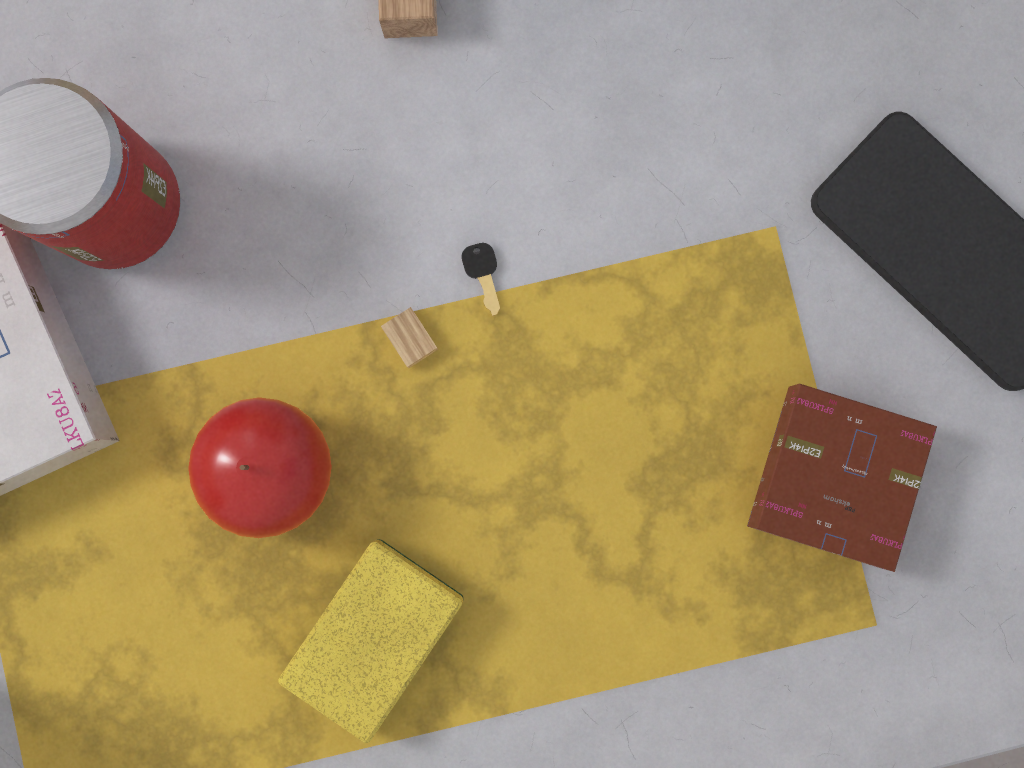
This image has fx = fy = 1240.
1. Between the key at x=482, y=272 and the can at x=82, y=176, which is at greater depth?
the key
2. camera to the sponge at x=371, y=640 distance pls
0.640 metres
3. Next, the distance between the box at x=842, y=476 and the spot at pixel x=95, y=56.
0.466 metres
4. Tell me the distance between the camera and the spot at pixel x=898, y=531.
0.643 metres
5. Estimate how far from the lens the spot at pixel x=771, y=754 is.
0.663 metres
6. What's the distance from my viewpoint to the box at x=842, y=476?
0.645 metres
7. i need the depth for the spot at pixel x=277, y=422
0.617 metres
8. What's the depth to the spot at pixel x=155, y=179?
0.633 metres
